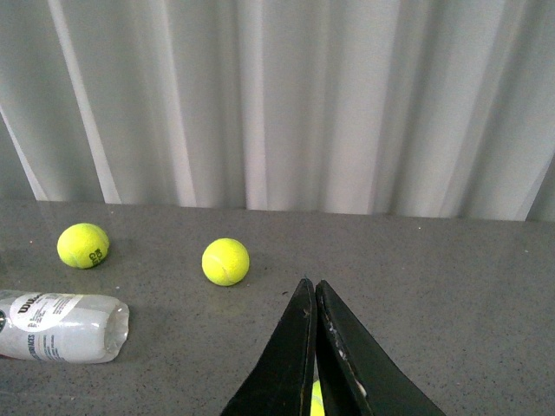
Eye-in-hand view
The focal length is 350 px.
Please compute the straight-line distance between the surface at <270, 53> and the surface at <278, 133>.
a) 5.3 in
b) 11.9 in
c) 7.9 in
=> a) 5.3 in
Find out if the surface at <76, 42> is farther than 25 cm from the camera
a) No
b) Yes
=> b) Yes
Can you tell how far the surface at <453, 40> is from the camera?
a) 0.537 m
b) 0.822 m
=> a) 0.537 m
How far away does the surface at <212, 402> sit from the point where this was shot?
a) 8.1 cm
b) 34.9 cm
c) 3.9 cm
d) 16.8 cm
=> b) 34.9 cm
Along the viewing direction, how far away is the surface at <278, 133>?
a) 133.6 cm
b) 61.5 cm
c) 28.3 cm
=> b) 61.5 cm
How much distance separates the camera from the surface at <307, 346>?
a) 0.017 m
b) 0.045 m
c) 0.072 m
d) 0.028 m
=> c) 0.072 m
